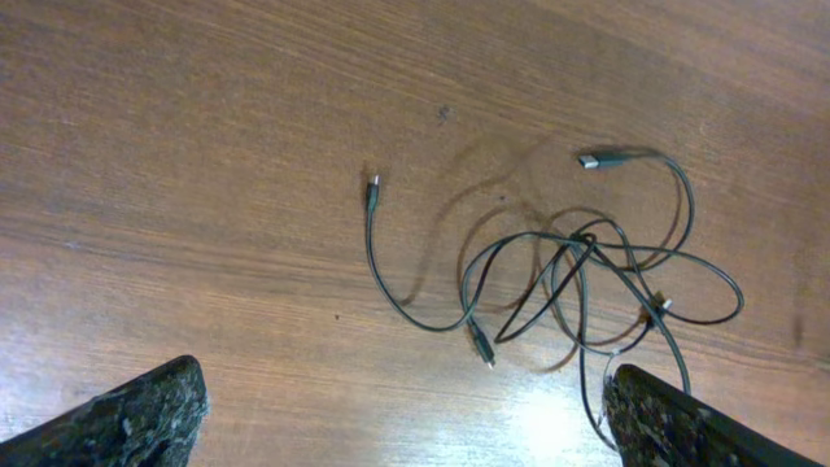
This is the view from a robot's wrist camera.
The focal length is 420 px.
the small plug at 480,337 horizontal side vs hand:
Right
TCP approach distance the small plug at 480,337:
21.4 cm
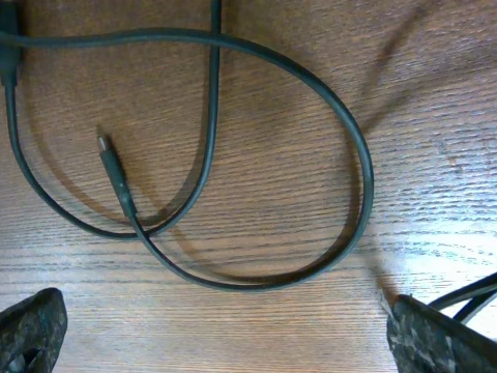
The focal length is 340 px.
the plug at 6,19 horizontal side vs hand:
Left
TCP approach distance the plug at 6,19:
9.5 cm
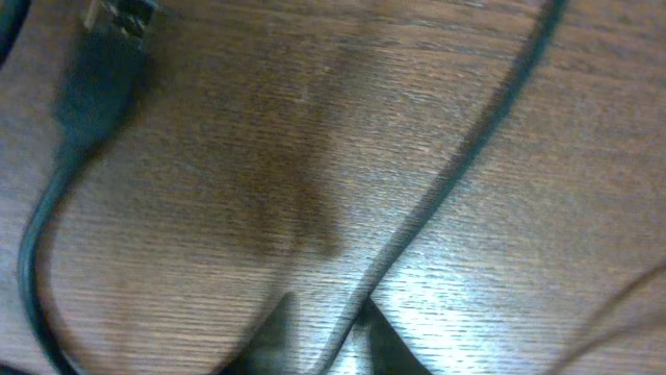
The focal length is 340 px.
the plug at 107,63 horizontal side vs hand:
Left
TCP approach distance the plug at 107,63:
2.6 cm
